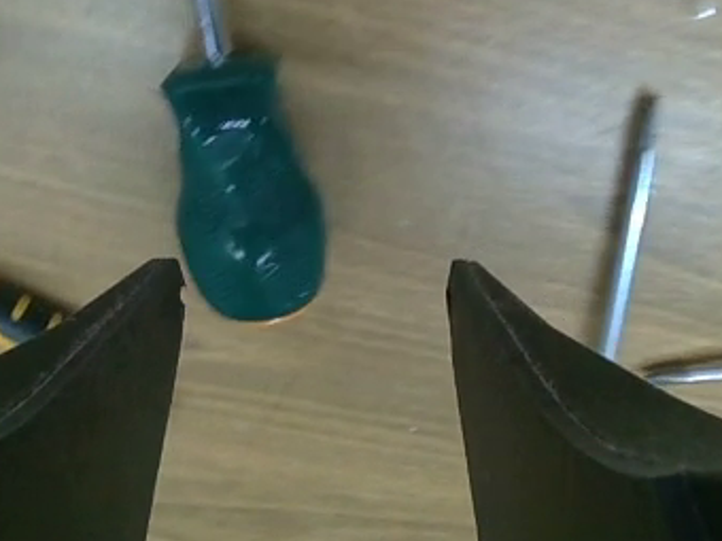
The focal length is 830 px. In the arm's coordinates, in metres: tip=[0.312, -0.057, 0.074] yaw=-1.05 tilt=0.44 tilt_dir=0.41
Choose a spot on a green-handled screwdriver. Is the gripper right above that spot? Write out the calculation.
Green-handled screwdriver: at (249, 208)
Spot straight below the gripper: (310, 203)
Offset right in the picture ≈ -0.013 m
Offset up in the picture ≈ 0.002 m
Picture right, in the arm's axes = (cos(yaw), sin(yaw)) = (cos(-1.05), sin(-1.05)) = (0.498, -0.867)
Picture up, in the arm's axes = (-sin(yaw), cos(yaw)) = (0.867, 0.498)
Move = offset right · picture right + offset up · picture up = -0.013 · (0.498, -0.867) + 0.002 · (0.867, 0.498) = (-0.005, 0.012) m
Target = tip + move = (0.312, -0.057) + (-0.005, 0.012) = (0.307, -0.045) m
Distance to move = √((-0.005)² + 0.012²) = 0.013 m
Lined up (within 0.02 m)? 0.013 < 0.02, so yes
